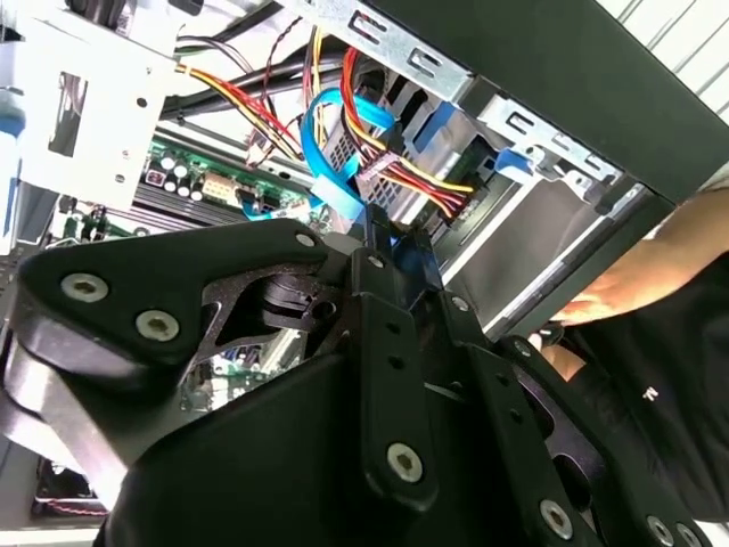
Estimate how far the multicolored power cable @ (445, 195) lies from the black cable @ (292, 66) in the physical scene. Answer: 4.3 in
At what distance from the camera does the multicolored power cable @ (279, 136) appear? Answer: 9.6 in
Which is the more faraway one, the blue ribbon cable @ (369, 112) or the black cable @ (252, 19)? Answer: the black cable
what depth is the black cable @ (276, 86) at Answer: 9.5 in
